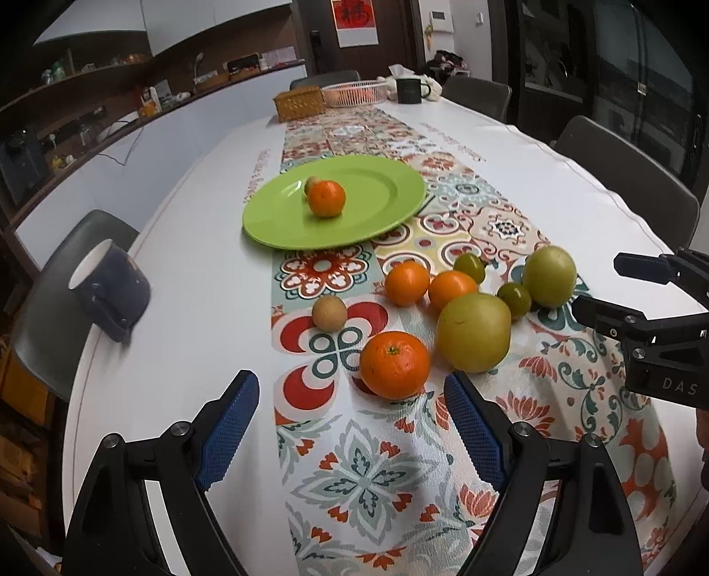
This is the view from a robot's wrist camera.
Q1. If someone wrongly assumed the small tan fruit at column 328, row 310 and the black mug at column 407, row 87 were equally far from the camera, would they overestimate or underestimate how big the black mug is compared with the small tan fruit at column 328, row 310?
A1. Underestimate.

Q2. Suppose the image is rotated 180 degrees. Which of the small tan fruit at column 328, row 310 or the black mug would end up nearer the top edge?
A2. The small tan fruit.

